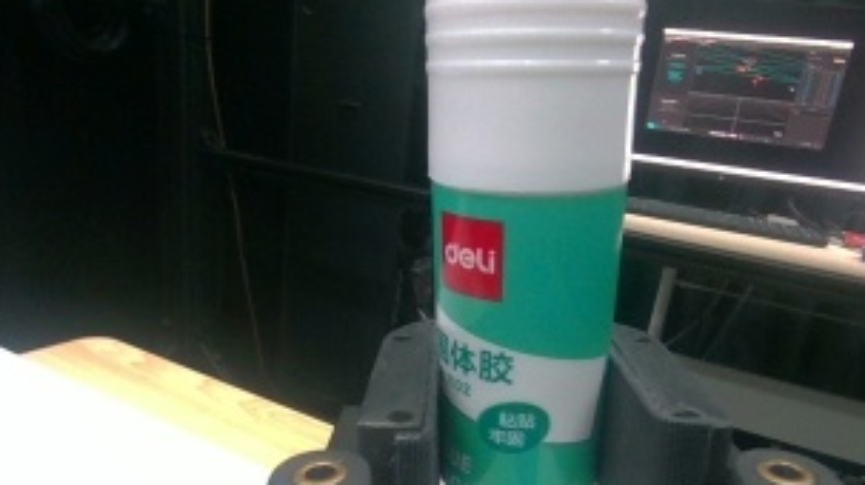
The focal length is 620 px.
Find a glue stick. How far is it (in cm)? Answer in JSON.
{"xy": [526, 320], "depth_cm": 8.1}
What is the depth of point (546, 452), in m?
0.088
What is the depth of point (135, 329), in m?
1.307
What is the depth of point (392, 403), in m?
0.079
